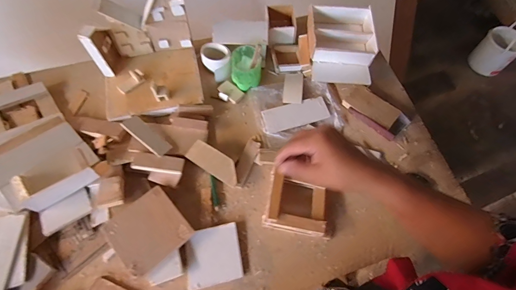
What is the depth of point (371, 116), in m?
0.603
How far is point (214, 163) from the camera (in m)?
0.526
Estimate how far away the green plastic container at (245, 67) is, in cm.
60.1
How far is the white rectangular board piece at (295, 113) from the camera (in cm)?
60.5
